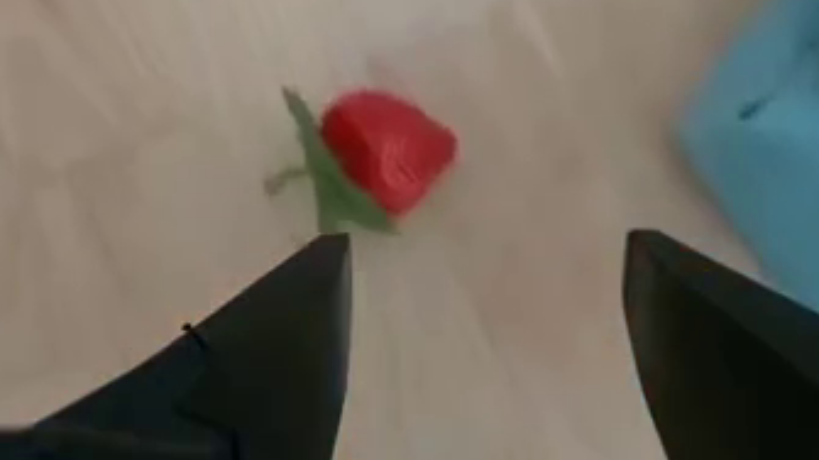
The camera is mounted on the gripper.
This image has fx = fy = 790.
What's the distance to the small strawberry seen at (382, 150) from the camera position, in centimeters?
18.4 cm
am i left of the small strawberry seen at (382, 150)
No
